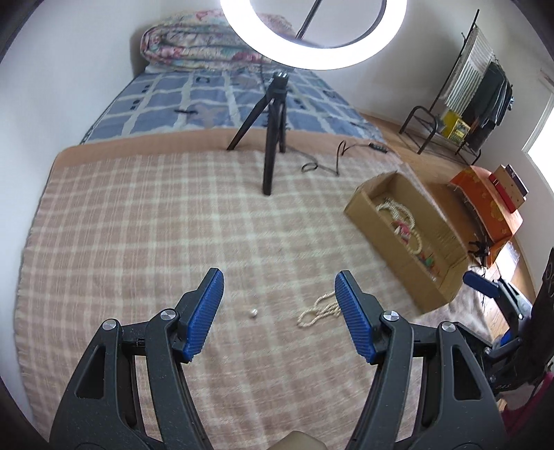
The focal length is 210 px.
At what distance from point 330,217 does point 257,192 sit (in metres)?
0.134

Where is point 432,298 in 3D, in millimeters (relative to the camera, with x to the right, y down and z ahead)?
(248, 128, 258)

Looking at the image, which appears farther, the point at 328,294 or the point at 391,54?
the point at 391,54

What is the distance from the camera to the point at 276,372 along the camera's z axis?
203mm

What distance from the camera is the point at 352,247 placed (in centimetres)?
33.8

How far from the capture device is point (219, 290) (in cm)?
10.7

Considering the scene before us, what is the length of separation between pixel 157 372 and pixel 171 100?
0.715 meters

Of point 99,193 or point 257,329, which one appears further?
point 99,193

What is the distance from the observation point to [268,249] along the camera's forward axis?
0.302m

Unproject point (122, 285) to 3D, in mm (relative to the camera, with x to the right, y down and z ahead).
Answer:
(-201, 87, 212)

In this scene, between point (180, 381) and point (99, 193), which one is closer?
point (180, 381)

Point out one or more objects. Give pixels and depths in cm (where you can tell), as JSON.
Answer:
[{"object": "small white bead", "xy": [252, 313], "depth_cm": 24.1}, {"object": "orange box", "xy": [484, 204]}, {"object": "folded quilt", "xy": [194, 44], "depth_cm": 65.3}, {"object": "clothes rack", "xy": [474, 90]}]

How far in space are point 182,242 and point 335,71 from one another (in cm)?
171.2

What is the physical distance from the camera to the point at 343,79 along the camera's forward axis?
1.420 meters

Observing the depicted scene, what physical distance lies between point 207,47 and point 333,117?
65.3 cm

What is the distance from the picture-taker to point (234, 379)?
7.41 inches

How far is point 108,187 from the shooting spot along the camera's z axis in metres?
0.289

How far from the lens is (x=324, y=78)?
1.400m
